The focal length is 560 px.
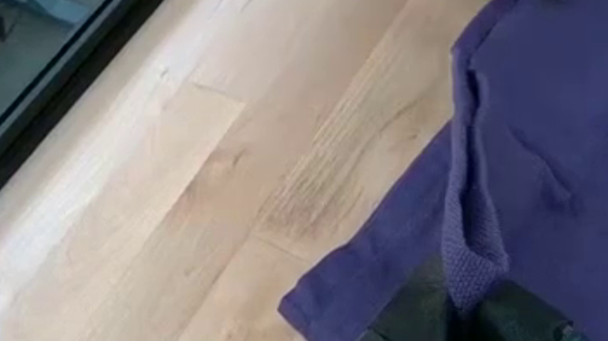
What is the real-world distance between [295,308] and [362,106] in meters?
0.10

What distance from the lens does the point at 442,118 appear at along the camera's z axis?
24.3cm

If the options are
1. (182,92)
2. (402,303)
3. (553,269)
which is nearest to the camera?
(402,303)

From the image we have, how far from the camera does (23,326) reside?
280 mm

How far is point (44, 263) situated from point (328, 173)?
0.496ft

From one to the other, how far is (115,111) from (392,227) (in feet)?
0.63

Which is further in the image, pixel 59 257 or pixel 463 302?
pixel 59 257

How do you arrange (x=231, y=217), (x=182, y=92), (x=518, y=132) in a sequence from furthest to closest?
(x=182, y=92) > (x=231, y=217) > (x=518, y=132)

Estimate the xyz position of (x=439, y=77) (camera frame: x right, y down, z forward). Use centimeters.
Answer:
(6.3, -4.3, 25.6)

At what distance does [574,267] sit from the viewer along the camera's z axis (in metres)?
0.18

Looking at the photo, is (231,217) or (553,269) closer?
(553,269)

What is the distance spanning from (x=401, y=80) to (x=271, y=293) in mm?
114

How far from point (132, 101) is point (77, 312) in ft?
0.40

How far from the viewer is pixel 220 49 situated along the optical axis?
1.082ft

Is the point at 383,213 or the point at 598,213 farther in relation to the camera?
the point at 383,213

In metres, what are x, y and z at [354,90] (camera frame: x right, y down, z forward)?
(0.025, -0.038, 0.273)

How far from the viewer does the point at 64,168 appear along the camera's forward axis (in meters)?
0.33

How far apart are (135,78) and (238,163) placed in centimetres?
10.6

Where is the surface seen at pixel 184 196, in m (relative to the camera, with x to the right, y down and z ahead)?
(-0.056, 0.013, 0.284)

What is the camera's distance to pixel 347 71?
0.924 ft

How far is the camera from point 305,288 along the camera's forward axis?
226mm

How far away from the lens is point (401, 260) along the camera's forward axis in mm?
213

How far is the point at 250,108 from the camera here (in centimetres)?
29.6
